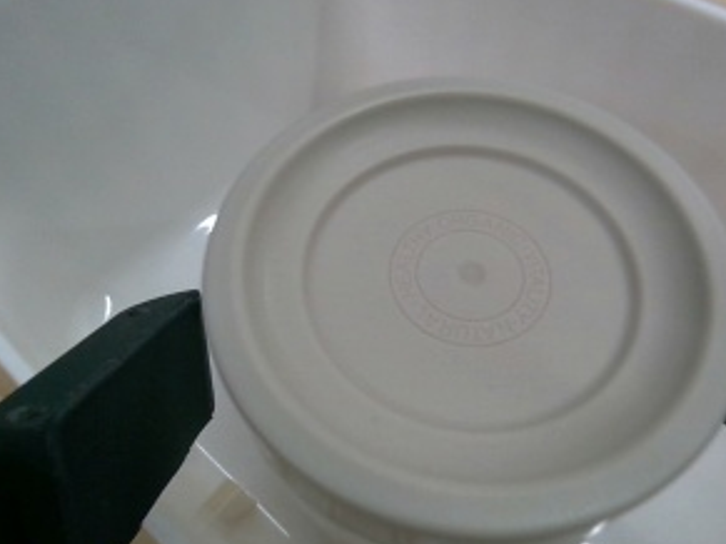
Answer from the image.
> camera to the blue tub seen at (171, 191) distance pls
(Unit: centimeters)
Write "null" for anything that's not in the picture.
null
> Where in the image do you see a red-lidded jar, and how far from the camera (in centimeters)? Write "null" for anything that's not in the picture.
null
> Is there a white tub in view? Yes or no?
Yes.
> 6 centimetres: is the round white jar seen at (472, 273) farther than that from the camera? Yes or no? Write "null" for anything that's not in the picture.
Yes.
